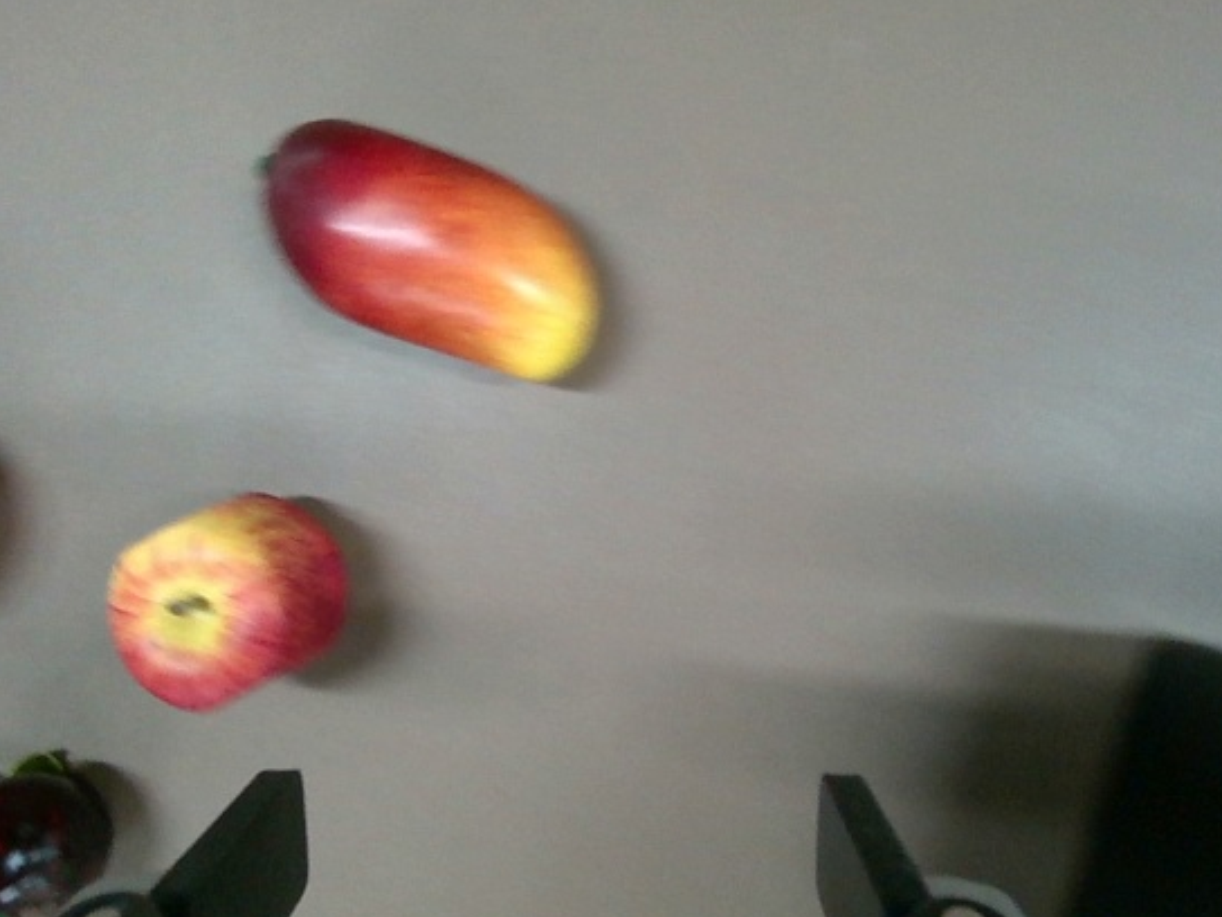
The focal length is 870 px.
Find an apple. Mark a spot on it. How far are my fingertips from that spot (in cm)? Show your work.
Where the fingertips would meet: at (561, 819), depth ≈ 16.4 cm
Apple: at (221, 603), depth ≈ 27.8 cm
Forward = object depth − fingertip depth = 27.8 − 16.4 = 11.4 cm
Right of the fingertips ≈ -11.6 cm
Down from the fingertips ≈ -2.6 cm
Total distance = √(forward² + right² + down²) = √(11.4² + (-11.6)² + (-2.6)²) = 16.5 cm
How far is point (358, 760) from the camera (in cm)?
34.3
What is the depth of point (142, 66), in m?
0.33
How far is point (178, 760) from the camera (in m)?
0.35
